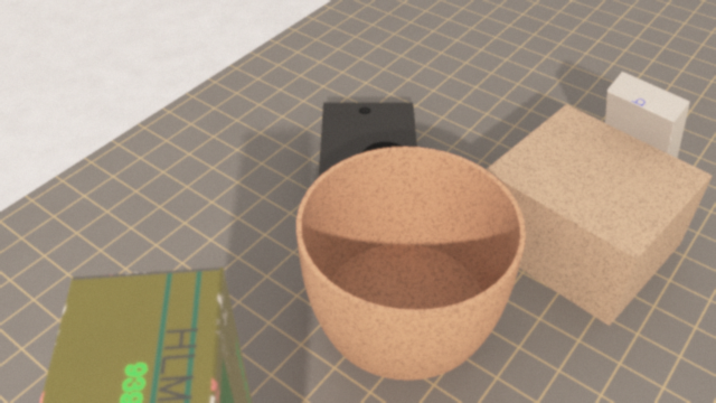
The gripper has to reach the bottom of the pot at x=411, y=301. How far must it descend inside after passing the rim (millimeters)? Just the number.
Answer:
74
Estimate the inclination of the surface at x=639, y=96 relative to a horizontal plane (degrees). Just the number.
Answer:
22
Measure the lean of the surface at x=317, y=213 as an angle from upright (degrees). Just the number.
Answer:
2
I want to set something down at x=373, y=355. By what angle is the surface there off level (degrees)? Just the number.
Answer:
81
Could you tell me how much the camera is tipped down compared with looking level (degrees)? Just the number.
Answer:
45
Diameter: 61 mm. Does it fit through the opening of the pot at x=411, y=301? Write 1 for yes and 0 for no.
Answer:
1
